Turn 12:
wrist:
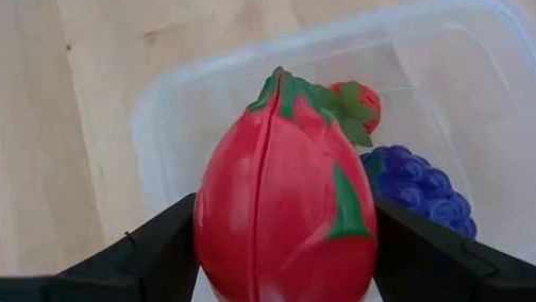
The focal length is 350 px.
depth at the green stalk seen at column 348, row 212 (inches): 3.0
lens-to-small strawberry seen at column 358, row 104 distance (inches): 6.3
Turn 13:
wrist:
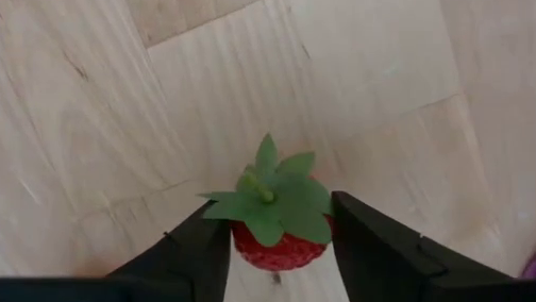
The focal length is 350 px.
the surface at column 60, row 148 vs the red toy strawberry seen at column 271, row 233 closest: red toy strawberry seen at column 271, row 233
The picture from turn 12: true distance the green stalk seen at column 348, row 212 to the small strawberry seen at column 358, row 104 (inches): 3.7
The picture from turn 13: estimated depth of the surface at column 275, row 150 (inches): 4.6
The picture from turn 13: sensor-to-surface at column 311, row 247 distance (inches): 3.8
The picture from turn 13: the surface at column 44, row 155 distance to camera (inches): 4.5
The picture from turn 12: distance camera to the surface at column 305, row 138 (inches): 3.1
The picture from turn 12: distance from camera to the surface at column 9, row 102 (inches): 7.7
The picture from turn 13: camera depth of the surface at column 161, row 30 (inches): 4.3
